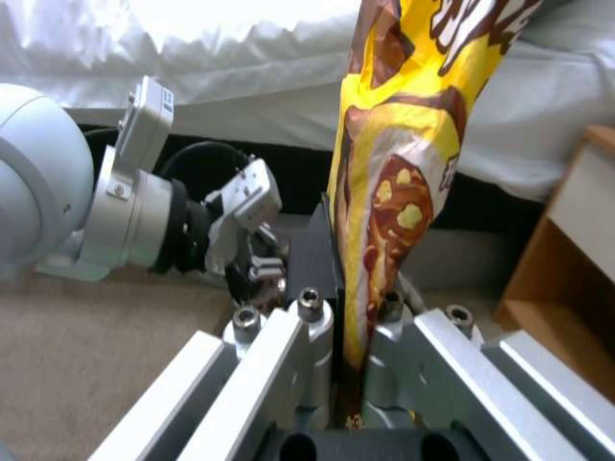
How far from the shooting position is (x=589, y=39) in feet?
2.10

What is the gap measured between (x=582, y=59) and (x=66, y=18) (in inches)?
36.72

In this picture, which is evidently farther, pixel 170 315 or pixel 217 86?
pixel 170 315

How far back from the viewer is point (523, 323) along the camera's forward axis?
76.4 centimetres

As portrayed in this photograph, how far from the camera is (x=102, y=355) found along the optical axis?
2.194 feet

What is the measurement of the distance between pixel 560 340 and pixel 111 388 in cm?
100.9

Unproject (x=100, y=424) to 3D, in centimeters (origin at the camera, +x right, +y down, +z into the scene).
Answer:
(-39.7, 27.6, 58.6)

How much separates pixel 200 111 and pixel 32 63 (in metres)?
0.29

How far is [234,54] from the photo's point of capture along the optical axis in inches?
19.41

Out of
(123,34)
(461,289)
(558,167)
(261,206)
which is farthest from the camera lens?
(461,289)

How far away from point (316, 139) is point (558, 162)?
0.52 meters

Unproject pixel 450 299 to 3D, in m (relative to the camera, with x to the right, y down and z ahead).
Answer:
(0.397, 0.147, 0.877)

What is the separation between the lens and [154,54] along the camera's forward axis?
19.10 inches

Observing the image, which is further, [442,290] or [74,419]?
[442,290]

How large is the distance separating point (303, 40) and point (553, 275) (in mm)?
752

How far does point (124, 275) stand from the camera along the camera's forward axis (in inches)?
32.12

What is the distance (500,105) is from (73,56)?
2.499ft

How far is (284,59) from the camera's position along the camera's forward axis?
0.51 m

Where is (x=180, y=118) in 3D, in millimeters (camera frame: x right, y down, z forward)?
(-222, -146, 536)

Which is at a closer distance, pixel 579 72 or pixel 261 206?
pixel 261 206

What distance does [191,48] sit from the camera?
484 mm

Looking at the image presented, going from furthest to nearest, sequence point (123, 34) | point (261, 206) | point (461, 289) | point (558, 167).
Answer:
1. point (461, 289)
2. point (558, 167)
3. point (123, 34)
4. point (261, 206)

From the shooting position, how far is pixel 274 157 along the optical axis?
0.65m
